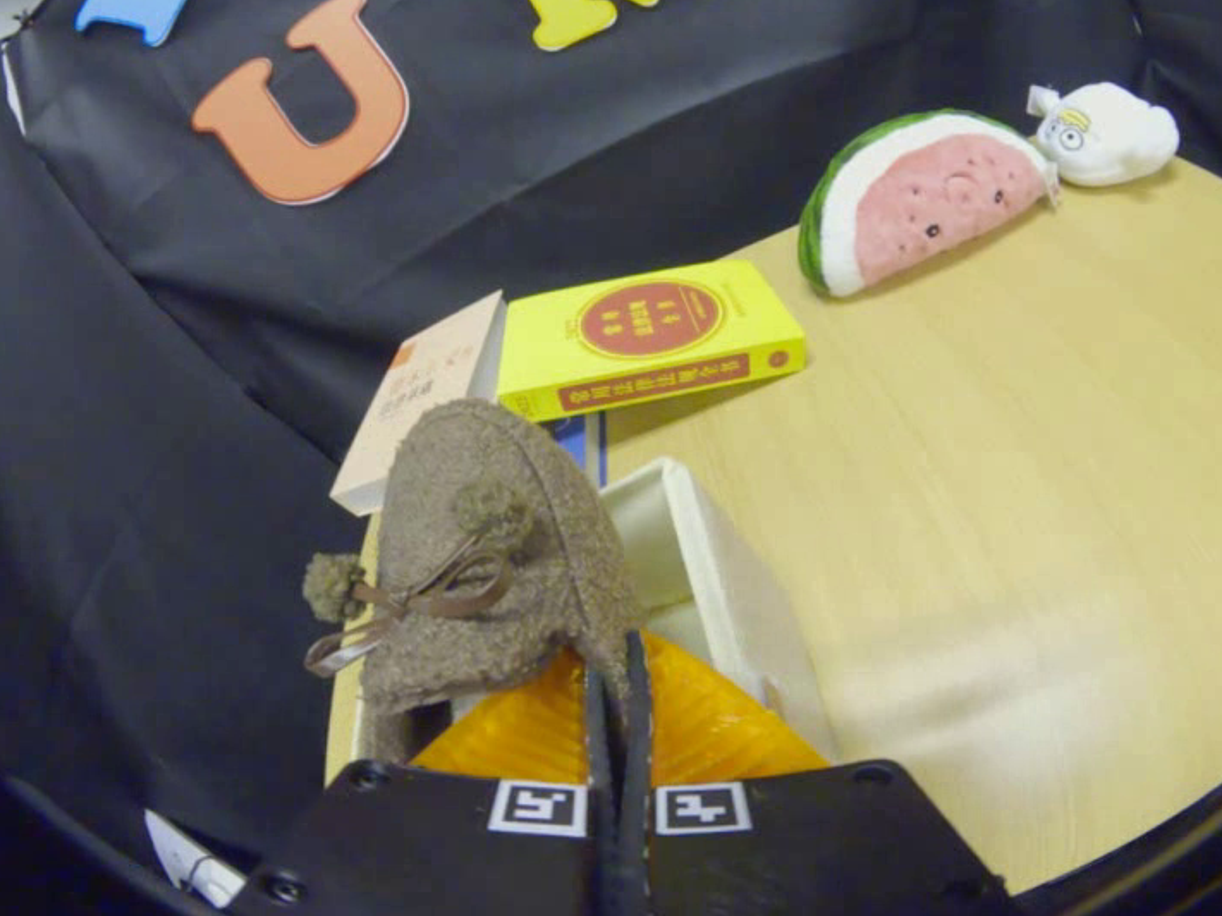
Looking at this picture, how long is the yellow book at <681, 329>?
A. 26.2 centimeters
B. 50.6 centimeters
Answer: A
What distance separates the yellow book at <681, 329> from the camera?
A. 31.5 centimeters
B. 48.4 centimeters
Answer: B
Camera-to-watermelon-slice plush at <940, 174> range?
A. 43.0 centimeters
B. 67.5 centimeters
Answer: A
